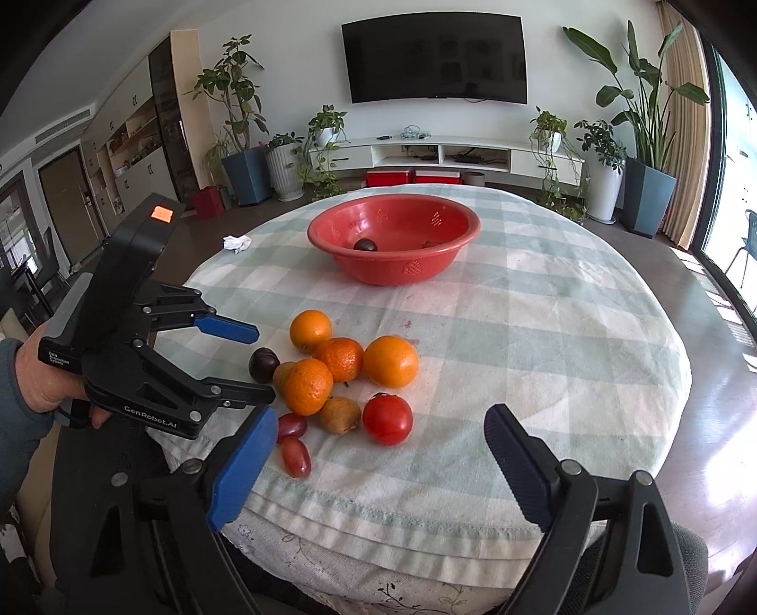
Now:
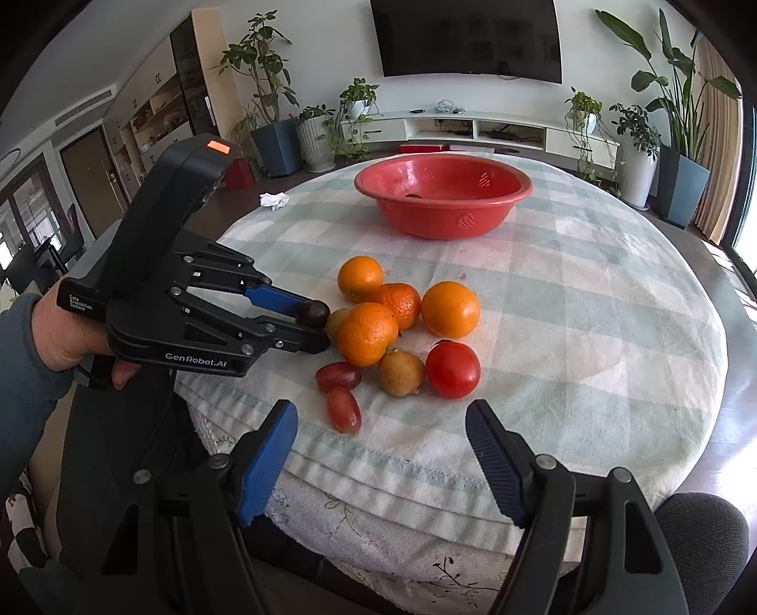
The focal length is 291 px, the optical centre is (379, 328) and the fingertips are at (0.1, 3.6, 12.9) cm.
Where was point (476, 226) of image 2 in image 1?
[422, 272]
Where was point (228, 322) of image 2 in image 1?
[180, 382]
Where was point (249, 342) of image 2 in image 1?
[197, 406]
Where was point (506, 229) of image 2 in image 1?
[456, 269]
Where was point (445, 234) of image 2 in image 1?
[394, 281]
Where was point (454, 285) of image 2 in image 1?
[394, 339]
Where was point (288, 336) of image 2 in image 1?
[235, 394]
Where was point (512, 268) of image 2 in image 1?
[458, 311]
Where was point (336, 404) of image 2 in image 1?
[288, 451]
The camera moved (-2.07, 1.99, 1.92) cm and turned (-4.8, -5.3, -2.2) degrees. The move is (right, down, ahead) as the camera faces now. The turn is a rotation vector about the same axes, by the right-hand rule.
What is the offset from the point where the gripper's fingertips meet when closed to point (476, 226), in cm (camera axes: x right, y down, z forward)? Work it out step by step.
In image 1: (422, 272)
Lens distortion: too large to triangulate
Depth by eye ≈ 25.3 cm
Right of the camera ≈ 9.3 cm
Down from the camera ≈ -9.8 cm
Offset = (right, down, depth) − fingertips = (9.3, -9.8, 25.3) − (0.1, 3.6, 12.9) = (9.2, -13.4, 12.4) cm
Between the fingers? no
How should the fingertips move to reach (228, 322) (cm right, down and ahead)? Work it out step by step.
In image 1: (180, 382)
Lens distortion: too large to triangulate
Depth by eye ≈ 14.3 cm
Right of the camera ≈ -8.2 cm
Down from the camera ≈ -0.3 cm
Offset = (right, down, depth) − fingertips = (-8.2, -0.3, 14.3) − (0.1, 3.6, 12.9) = (-8.3, -3.9, 1.4) cm
Between the fingers? no
